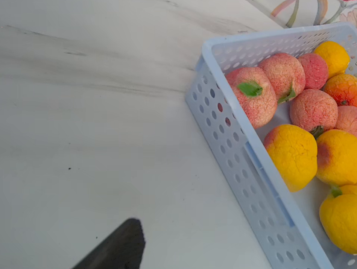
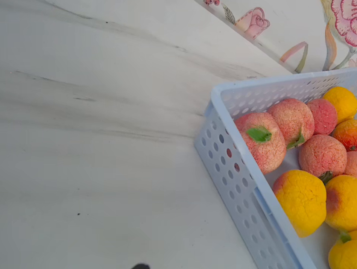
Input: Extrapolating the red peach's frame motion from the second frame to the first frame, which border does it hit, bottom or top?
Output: top
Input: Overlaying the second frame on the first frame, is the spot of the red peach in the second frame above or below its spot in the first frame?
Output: below
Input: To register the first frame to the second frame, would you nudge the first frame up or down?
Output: down
